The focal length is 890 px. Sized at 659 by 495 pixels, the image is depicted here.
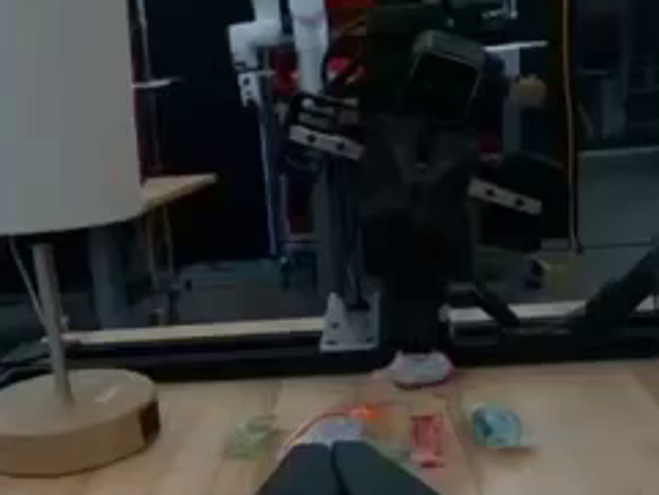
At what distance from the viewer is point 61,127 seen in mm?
568

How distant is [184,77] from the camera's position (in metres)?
3.811

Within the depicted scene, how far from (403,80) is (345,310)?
0.279 metres

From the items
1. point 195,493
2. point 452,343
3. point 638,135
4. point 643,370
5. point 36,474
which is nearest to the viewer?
point 195,493

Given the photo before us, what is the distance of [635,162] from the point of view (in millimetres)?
4743

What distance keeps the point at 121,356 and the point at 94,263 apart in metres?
2.394

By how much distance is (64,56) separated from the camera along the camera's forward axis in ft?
1.857

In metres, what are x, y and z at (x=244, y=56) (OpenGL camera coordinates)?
(-0.279, 0.606, -2.887)

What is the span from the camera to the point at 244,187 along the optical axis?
12.734 feet

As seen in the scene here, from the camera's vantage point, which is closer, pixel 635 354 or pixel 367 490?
pixel 367 490

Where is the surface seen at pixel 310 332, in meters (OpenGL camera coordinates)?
(-0.020, -0.081, -0.835)

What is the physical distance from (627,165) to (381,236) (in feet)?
14.059

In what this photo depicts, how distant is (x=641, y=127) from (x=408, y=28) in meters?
4.372

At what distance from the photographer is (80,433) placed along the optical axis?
1.944 ft

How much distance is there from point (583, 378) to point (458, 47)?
27.6 cm

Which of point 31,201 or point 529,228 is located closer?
point 31,201

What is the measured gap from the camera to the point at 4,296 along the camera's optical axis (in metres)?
3.546

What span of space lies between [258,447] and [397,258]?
0.209m

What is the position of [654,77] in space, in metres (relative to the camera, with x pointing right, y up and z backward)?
(1.609, 0.833, -4.698)

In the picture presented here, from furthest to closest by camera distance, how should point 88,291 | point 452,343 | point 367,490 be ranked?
1. point 88,291
2. point 452,343
3. point 367,490

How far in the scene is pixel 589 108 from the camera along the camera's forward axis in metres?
4.702

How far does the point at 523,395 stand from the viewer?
67.9 centimetres

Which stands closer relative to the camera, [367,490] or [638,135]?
[367,490]
